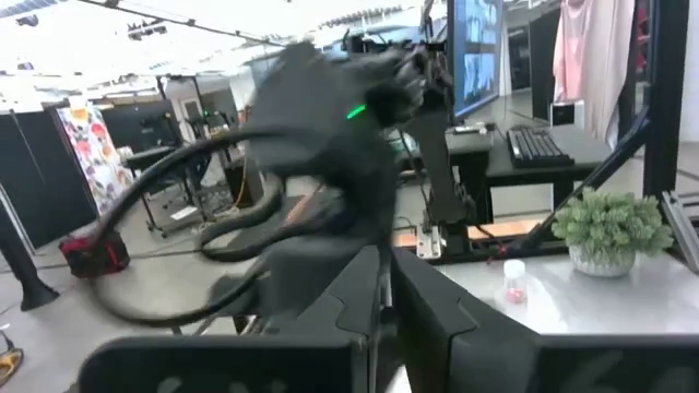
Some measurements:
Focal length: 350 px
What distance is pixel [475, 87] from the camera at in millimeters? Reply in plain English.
About 1110 mm.
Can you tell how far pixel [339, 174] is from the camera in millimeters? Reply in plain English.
Approximately 199 mm.
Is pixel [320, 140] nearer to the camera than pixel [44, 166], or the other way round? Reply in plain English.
pixel [320, 140]
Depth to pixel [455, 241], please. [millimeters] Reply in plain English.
It's roughly 721 mm from the lens.
